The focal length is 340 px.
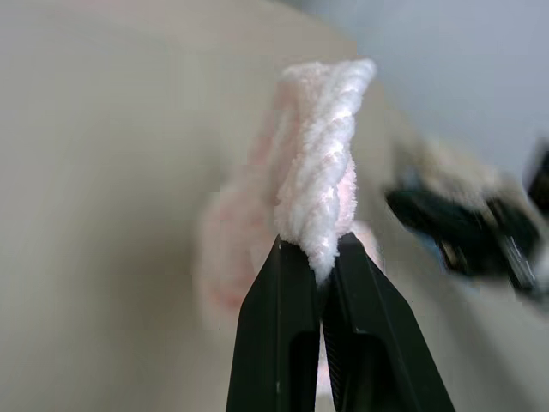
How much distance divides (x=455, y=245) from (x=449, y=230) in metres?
0.01

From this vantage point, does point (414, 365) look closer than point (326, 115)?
Yes

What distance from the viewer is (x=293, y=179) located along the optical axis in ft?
0.25

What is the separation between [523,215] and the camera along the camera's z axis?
0.22 meters

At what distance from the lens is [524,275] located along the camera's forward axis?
21.1 centimetres

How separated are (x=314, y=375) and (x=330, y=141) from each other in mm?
50

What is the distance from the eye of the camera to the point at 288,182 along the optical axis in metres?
0.08

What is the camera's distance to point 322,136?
0.261 ft

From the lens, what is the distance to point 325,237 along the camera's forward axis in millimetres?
70

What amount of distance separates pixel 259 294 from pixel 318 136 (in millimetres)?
39

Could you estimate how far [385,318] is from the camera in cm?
6.2

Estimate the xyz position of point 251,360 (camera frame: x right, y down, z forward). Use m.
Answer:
(-0.004, 0.026, 0.057)

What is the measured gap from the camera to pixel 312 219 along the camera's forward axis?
71mm

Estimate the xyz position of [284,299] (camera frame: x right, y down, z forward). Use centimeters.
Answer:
(0.2, 1.7, 6.3)

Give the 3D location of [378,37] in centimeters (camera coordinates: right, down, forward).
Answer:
(25.4, -41.8, 82.3)

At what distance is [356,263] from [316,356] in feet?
0.07

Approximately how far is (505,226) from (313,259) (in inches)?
7.88

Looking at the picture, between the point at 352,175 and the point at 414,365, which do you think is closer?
the point at 414,365

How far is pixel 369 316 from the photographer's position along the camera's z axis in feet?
0.20

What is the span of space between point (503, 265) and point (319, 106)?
19.2 centimetres
